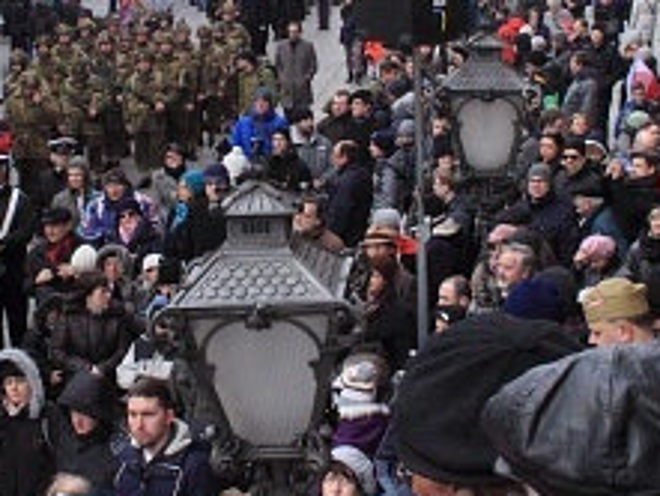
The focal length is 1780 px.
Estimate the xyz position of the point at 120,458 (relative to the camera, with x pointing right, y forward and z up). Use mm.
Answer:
(-949, 8071, -955)

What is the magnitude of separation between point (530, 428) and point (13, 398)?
7.19m

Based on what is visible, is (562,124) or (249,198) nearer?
(249,198)

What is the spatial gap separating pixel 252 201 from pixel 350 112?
10493 mm

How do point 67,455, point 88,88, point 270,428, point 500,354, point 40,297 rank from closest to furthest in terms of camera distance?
point 500,354
point 270,428
point 67,455
point 40,297
point 88,88

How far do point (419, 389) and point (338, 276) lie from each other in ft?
11.2

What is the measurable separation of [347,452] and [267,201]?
1349 millimetres

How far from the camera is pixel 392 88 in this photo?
60.7 ft

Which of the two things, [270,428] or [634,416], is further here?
[270,428]

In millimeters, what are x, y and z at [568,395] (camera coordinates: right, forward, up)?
(266, 2010, -164)

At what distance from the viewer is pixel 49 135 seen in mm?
18245

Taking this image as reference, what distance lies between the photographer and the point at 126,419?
326 inches

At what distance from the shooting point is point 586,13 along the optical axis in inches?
1140

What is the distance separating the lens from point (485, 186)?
496 inches

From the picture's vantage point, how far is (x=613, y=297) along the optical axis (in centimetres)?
633

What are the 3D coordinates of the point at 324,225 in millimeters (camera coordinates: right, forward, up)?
(-45, 12902, 163)

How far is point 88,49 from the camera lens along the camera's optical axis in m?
21.8

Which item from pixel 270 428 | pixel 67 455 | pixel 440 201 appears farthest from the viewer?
pixel 440 201

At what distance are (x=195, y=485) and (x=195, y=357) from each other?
215 cm

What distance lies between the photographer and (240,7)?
3112 cm

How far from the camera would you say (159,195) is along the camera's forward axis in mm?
14199

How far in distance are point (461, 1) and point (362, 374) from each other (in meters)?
1.80

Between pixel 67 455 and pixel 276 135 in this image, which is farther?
pixel 276 135
